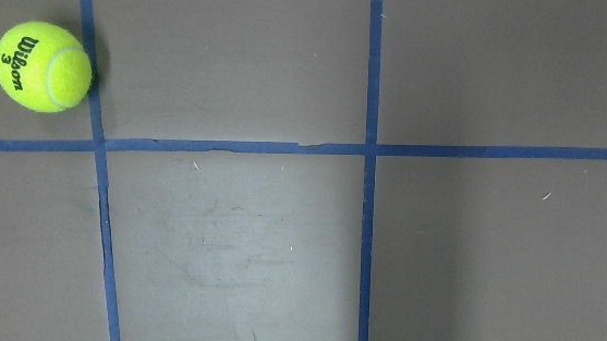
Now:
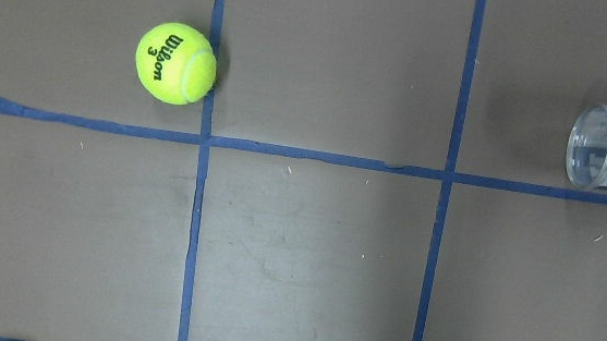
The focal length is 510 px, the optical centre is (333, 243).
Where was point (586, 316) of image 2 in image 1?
[544, 282]
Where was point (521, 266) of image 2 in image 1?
[465, 237]
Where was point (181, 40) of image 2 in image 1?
[36, 42]
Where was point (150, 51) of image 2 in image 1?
[4, 59]
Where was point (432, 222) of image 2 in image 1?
[360, 202]
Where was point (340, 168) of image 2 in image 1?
[251, 156]
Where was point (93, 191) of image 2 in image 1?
out of view
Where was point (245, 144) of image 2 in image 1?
[143, 144]
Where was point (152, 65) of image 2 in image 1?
[9, 75]
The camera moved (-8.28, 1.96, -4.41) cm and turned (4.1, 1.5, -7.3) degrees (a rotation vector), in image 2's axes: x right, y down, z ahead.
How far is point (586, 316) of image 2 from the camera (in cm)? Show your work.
Same point in image 1: (544, 282)
Lens distortion: small
With the camera's turn undone = (544, 282) rotated by (-4.1, -1.5, 7.3) degrees = (522, 344)
Parallax in x = 522 - 586 = -64 px
Pixels from centre = 522 - 333 = 189 px
Depth = (focal length × move right - pixels from centre × move ahead) / parallax = (510 × (-8.28) - 189 × (-4.41)) / (-64) = (-4222.8 - (-833.49)) / (-64) = -3389.31 / (-64) = 53.0 cm
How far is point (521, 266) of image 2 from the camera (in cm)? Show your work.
Same point in image 1: (465, 237)
Lens distortion: small
With the camera's turn undone = (465, 237) rotated by (-4.1, -1.5, 7.3) degrees = (449, 289)
Parallax in x = 449 - 521 = -72 px
Pixels from centre = 449 - 333 = 116 px
Depth = (focal length × move right - pixels from centre × move ahead) / parallax = (510 × (-8.28) - 116 × (-4.41)) / (-72) = (-4222.8 - (-511.56)) / (-72) = -3711.24 / (-72) = 51.5 cm
